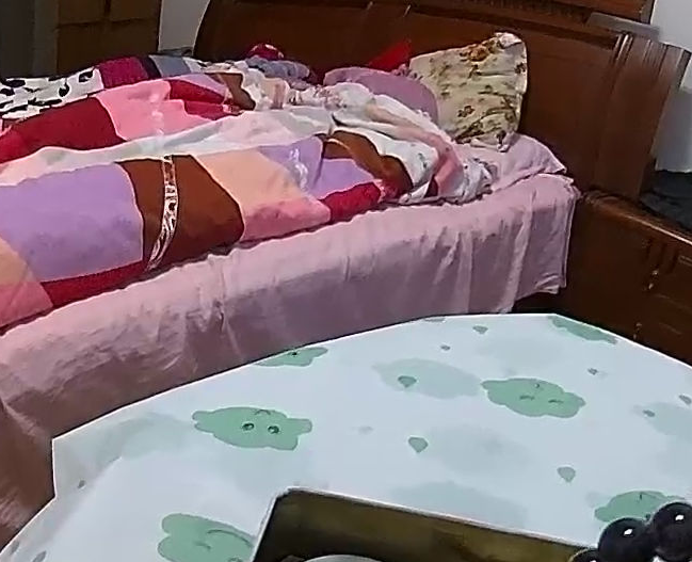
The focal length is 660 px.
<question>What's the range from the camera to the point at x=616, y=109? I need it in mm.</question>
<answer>1666 millimetres</answer>
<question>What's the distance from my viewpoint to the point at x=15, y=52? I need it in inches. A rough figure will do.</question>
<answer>121 inches</answer>
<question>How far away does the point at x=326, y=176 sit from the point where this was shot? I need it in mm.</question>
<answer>1248 millimetres</answer>
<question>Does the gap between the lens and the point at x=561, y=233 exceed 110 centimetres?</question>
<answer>yes</answer>
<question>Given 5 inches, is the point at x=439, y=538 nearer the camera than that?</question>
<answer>no</answer>
